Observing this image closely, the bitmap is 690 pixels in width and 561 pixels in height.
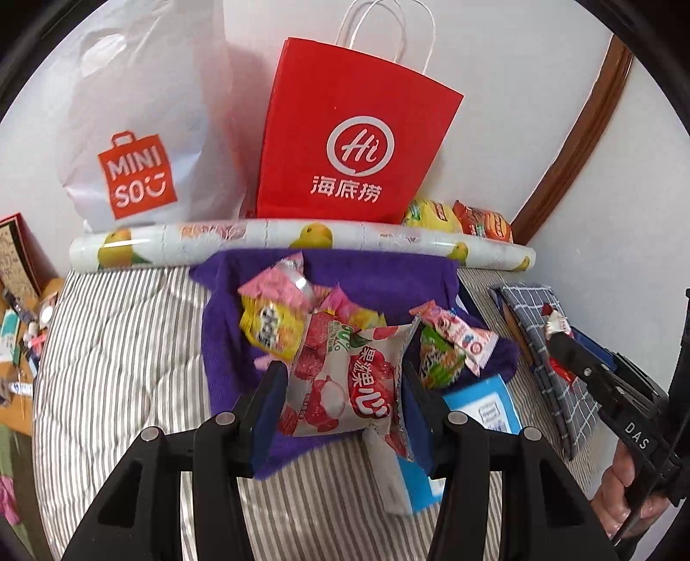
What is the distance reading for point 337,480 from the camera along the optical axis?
0.198 metres

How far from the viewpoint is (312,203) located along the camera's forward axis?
341mm

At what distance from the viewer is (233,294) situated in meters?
0.248

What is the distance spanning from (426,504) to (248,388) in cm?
17.6

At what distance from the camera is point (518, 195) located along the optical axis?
0.553 meters

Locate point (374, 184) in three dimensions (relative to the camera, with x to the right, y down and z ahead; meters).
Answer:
(0.046, -0.156, 0.332)

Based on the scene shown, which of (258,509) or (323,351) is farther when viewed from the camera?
(258,509)

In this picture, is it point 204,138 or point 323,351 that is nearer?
point 323,351

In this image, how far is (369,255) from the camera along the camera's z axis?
0.349 metres

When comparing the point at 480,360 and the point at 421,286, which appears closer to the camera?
the point at 480,360

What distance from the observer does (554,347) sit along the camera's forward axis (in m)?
0.134

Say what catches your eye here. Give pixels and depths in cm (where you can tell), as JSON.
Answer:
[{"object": "purple towel", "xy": [380, 276], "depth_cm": 36.0}, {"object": "red paper bag", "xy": [345, 143], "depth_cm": 27.5}, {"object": "white plastic bag", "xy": [142, 143], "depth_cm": 17.4}, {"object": "pink-and-white lychee jelly packet", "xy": [345, 384], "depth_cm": 10.4}, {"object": "bed", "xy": [108, 345]}]

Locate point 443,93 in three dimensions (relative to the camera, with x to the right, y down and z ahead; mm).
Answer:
(127, -254, 234)

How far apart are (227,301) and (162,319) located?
9.1 centimetres

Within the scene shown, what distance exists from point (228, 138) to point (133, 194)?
12.8cm

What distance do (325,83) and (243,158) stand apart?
0.148 metres

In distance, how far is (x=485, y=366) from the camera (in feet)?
0.970

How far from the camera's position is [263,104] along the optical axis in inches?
11.33
